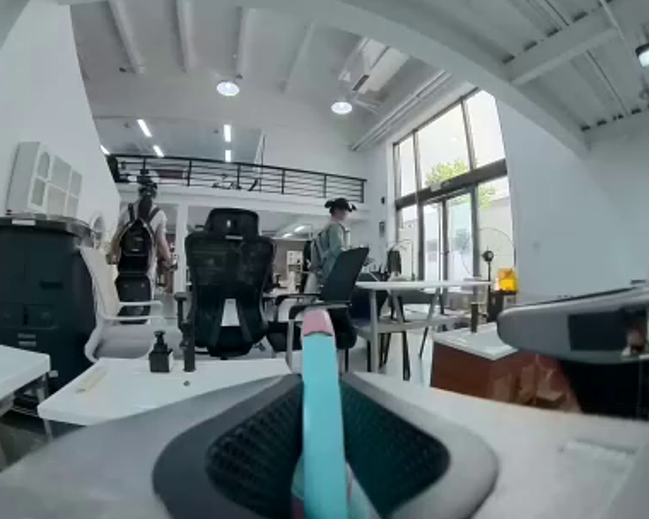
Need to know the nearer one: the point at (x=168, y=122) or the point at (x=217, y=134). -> Closer: the point at (x=168, y=122)
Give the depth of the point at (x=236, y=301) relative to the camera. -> Close to 1.37m.
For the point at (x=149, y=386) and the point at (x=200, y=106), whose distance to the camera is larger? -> Farther: the point at (x=200, y=106)
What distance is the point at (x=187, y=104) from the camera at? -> The camera is 4.92m from the point at (x=187, y=104).
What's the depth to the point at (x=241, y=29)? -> I'd estimate 3.63m.
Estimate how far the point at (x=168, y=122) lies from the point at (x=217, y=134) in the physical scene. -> My estimate is 1.25m.
